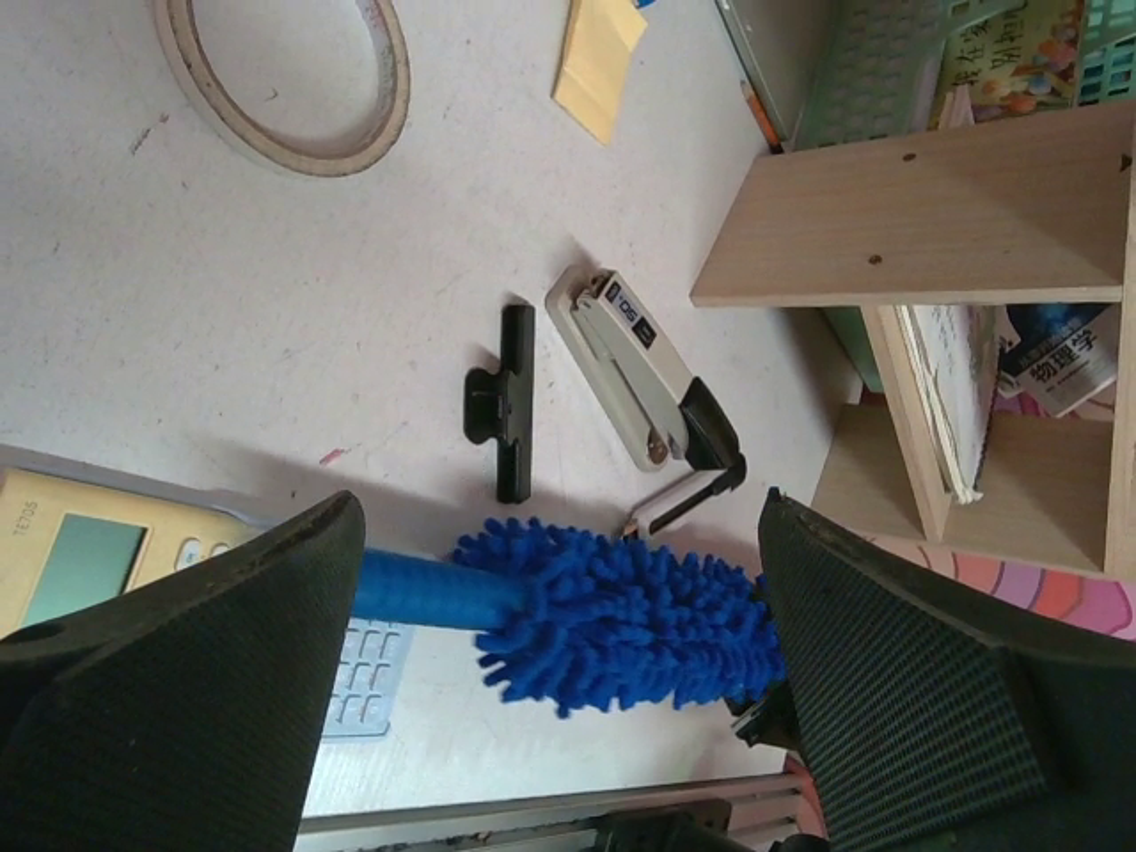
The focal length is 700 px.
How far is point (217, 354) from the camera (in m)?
0.24
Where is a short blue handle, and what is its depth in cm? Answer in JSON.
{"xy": [403, 590], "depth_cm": 24.8}
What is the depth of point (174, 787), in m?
0.08
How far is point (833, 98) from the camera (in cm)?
57.0
